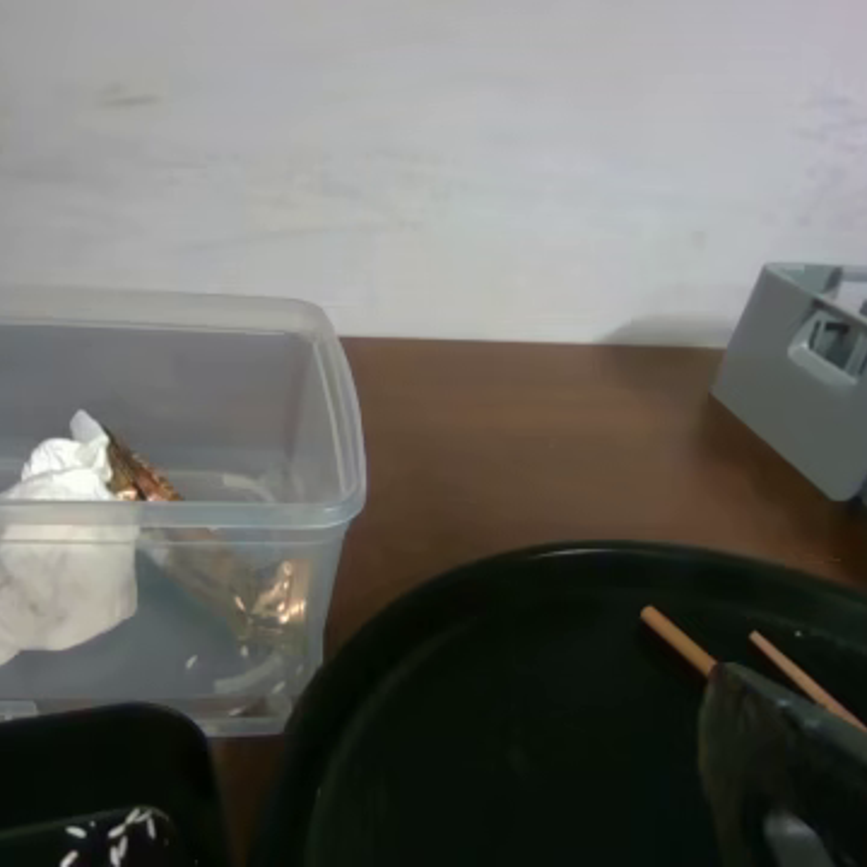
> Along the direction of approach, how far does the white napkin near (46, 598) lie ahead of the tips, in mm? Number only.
134
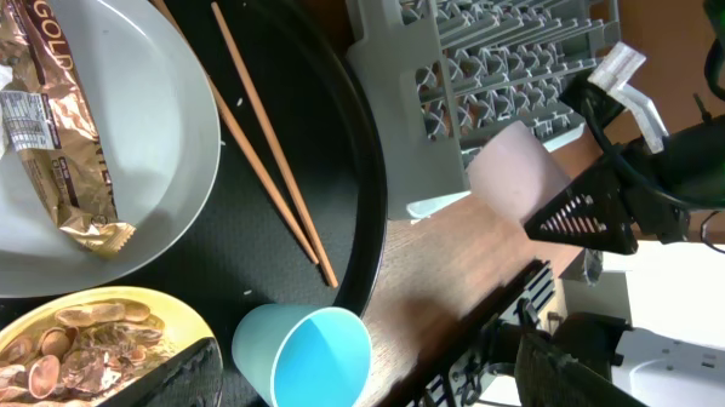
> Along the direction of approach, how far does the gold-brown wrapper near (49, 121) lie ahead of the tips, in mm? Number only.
141
